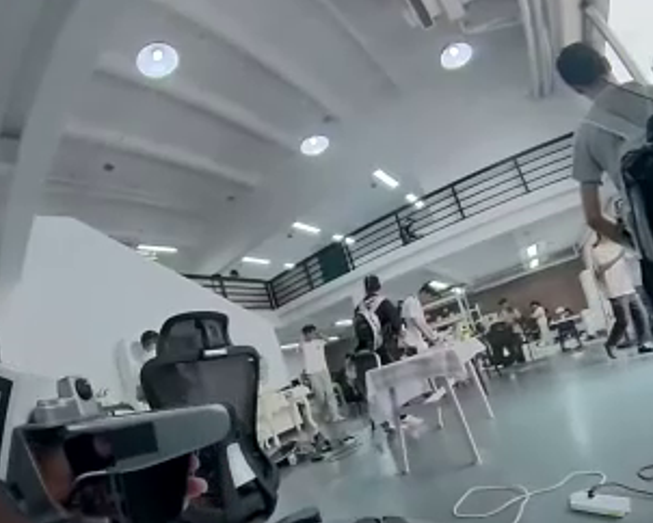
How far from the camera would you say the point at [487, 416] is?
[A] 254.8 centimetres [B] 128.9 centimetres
A

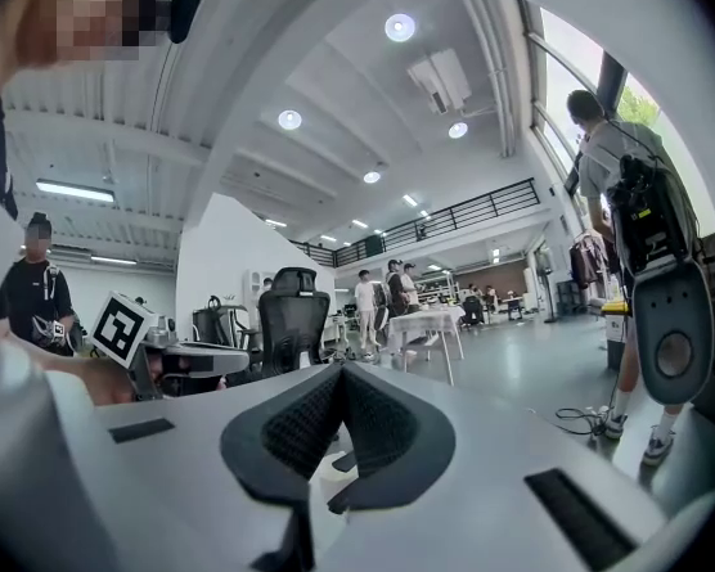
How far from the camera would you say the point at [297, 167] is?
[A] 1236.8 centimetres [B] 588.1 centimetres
B

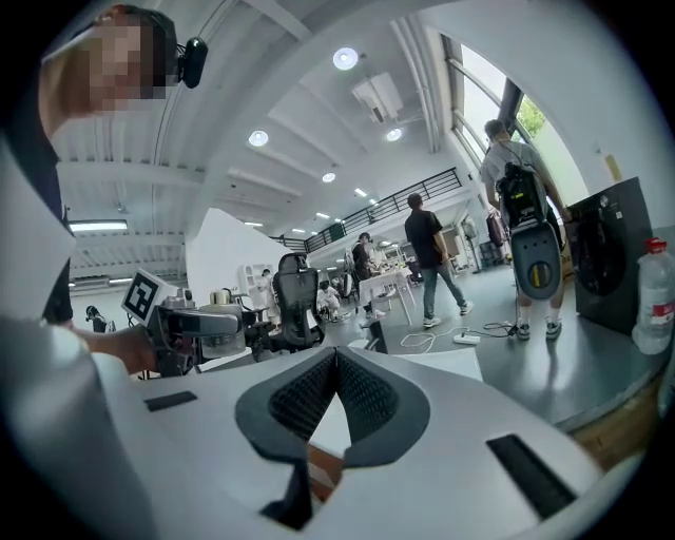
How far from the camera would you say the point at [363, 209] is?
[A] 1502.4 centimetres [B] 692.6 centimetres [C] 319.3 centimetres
B

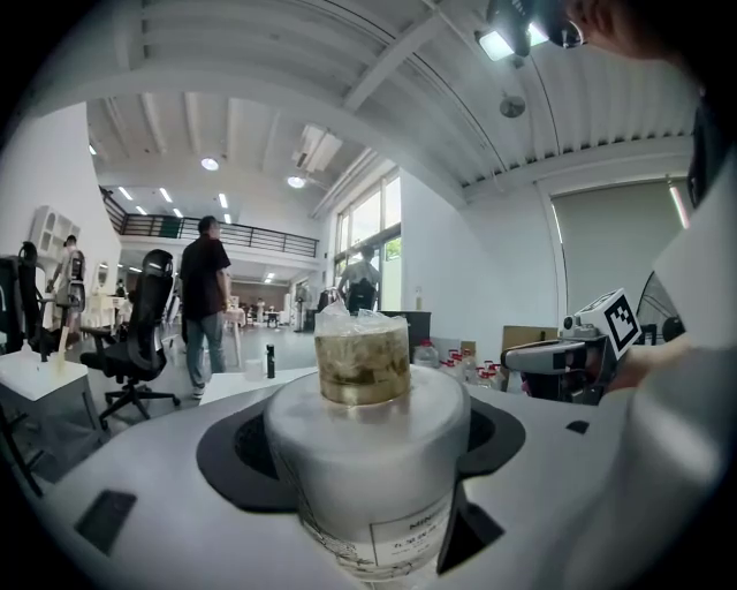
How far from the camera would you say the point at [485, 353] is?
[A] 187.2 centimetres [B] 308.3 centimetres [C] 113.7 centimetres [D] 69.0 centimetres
A

